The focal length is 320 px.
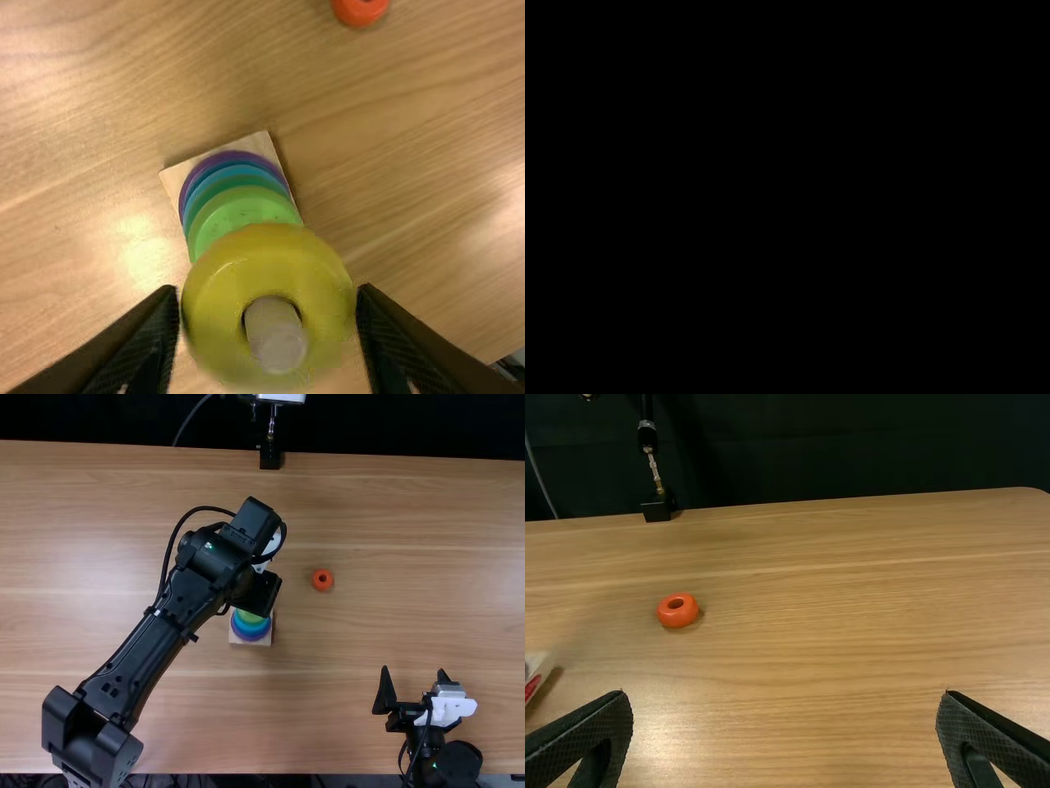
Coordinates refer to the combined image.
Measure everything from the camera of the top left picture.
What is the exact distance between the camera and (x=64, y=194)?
0.234m

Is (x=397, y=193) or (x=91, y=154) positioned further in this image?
(x=397, y=193)

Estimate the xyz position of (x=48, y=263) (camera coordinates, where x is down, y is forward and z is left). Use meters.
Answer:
(0.052, 0.242, 0.165)

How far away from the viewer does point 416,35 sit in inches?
10.01

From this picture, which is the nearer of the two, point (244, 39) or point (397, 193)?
point (244, 39)

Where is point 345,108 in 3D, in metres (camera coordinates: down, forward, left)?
(-0.070, 0.256, -0.064)

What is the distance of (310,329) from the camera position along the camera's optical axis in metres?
0.082

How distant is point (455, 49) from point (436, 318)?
0.247m

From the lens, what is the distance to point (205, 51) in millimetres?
231

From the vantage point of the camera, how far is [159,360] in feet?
0.211

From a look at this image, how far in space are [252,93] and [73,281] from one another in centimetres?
20.1

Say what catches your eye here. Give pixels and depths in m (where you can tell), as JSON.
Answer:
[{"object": "yellow ring", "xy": [262, 255]}, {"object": "peg", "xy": [275, 333], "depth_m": 0.069}]

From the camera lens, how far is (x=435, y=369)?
54 millimetres

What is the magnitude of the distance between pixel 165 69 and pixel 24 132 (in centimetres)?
10.8

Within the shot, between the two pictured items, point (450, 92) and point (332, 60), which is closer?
point (332, 60)

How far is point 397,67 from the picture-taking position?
257 mm

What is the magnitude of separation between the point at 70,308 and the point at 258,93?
223 mm

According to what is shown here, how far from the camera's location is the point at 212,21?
228mm
